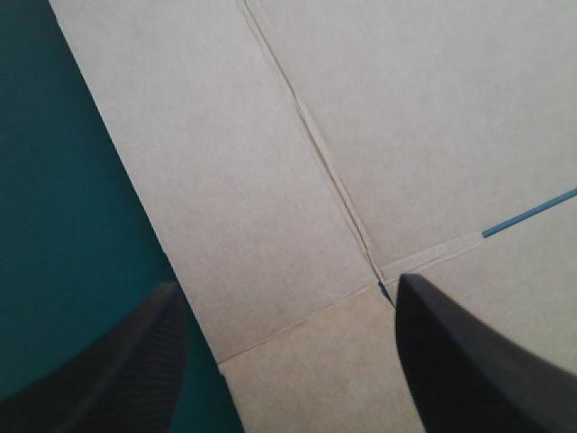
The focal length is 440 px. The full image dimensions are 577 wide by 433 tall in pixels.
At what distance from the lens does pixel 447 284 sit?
0.251 metres

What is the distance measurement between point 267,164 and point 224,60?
2.78 inches

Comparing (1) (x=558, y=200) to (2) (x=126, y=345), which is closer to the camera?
(2) (x=126, y=345)

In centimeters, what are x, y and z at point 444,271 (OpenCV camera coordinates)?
(8.9, 4.3, 25.1)

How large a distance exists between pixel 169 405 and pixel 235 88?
0.668 feet

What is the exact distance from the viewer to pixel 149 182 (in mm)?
273

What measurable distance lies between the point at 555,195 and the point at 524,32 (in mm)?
95

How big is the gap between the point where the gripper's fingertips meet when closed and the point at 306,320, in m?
0.142

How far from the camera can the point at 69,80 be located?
0.935ft

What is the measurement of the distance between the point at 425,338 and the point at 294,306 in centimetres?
16.5

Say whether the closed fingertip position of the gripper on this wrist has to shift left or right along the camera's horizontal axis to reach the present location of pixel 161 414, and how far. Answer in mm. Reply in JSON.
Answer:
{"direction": "left", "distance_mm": 29}

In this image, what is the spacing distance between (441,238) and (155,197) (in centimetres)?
16.9

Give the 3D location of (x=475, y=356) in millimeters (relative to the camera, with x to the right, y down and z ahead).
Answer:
(33, 28, 78)

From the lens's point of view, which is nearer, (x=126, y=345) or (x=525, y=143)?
(x=126, y=345)

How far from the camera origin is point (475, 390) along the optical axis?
75 millimetres

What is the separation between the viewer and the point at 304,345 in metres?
0.255

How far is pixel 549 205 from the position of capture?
249 millimetres

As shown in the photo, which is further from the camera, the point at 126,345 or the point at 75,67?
the point at 75,67

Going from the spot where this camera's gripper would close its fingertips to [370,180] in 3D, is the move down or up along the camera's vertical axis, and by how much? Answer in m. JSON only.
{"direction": "up", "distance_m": 0.039}

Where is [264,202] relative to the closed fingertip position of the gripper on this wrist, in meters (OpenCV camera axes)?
(-0.014, -0.027, 0.145)

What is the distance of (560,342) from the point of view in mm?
243

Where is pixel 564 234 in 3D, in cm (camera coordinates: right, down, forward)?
(15.3, 2.2, 24.7)

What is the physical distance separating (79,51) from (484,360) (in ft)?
0.957

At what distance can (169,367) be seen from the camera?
0.105 metres

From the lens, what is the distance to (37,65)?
28.7cm
